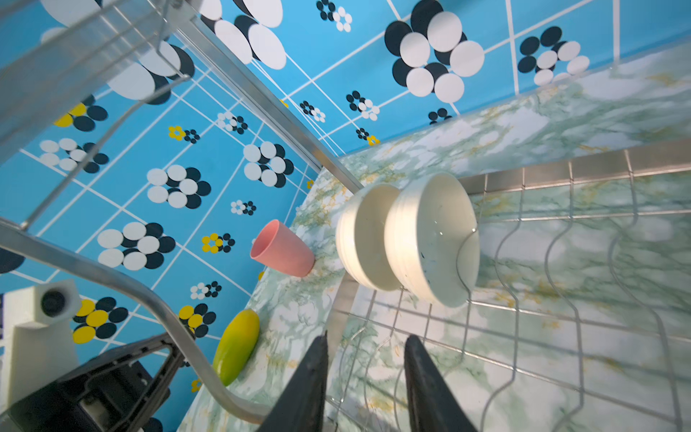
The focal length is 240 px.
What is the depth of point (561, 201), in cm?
26.1
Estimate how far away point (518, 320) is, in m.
0.204
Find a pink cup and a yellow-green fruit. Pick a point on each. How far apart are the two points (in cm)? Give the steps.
Pink cup: pixel (279, 249), depth ≈ 44.0 cm
Yellow-green fruit: pixel (241, 335), depth ≈ 44.8 cm
Offset across the image ≈ 16.7 cm
Depth offset = 44.8 − 44.0 = 0.8 cm
Distance = √(offset across the image² + depth offset²) = √(16.7² + 0.8²) = 16.7 cm
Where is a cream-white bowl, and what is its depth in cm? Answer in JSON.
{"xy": [435, 278], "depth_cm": 21.4}
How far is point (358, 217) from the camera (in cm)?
24.6
